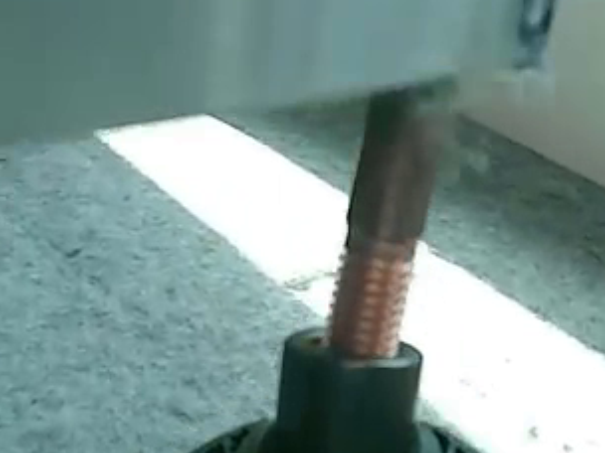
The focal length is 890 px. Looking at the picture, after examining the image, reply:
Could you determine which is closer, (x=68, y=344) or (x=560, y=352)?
(x=68, y=344)

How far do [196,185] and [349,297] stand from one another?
1.119 ft

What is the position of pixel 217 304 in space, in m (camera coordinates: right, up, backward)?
(-0.034, -0.032, -0.366)

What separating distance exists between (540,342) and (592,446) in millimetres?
62

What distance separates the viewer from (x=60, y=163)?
17.70 inches

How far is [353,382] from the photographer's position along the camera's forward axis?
0.11 m

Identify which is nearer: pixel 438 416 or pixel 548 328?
pixel 438 416

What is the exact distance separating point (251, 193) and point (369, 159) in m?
0.34

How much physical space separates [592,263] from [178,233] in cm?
20.2

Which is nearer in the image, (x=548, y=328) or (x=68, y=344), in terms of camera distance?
(x=68, y=344)

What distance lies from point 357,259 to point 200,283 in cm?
26.9

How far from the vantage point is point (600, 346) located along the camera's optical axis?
1.232 ft

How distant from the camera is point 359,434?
0.11m

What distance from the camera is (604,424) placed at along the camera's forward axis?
33.2cm

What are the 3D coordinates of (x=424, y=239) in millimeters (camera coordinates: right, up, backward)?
(60, -6, -434)

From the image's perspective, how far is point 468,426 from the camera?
1.053 ft

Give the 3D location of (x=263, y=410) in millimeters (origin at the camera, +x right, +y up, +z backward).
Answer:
(-14, -65, -316)

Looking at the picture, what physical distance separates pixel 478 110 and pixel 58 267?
0.30 metres

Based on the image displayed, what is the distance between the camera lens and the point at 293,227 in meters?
0.43

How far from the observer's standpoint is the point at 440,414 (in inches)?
12.77

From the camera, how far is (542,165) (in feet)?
1.73
